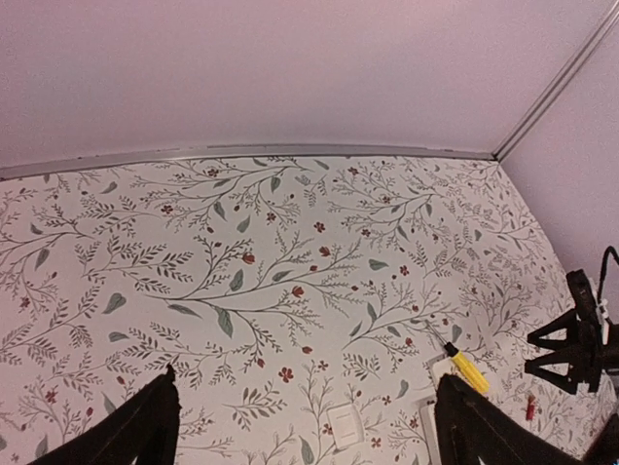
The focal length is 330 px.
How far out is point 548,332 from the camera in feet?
1.153

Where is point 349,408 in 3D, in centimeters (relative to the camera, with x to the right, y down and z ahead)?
(4.6, 20.1, 34.3)

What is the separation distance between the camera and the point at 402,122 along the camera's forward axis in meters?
0.608

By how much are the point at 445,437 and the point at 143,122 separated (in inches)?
19.14

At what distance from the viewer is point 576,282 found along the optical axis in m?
0.290

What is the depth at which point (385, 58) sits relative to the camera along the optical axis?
18.19 inches

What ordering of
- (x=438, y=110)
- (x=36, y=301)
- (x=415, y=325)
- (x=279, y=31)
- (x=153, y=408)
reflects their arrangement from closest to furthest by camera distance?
(x=153, y=408) < (x=36, y=301) < (x=279, y=31) < (x=415, y=325) < (x=438, y=110)

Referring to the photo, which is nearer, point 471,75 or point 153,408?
point 153,408

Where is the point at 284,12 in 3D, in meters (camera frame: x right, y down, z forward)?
(-0.030, -0.273, 0.350)

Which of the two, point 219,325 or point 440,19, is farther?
point 440,19

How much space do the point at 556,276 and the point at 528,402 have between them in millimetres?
335

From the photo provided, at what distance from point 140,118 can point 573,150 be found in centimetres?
92.4

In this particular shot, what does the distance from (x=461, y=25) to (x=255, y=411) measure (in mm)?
622

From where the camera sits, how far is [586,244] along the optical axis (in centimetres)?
62.5

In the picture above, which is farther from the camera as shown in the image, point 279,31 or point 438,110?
point 438,110

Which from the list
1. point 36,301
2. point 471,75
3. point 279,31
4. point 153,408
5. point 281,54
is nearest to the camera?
point 153,408

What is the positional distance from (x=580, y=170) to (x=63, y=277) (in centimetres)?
102.6

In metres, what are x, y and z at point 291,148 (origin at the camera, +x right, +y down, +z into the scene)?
(-0.030, -0.140, 0.545)

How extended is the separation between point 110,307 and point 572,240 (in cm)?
95.1

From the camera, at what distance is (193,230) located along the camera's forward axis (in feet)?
1.333

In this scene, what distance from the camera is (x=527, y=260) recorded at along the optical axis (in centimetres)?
60.2

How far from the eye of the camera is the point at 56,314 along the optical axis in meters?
0.291

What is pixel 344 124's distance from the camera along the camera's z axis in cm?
56.3
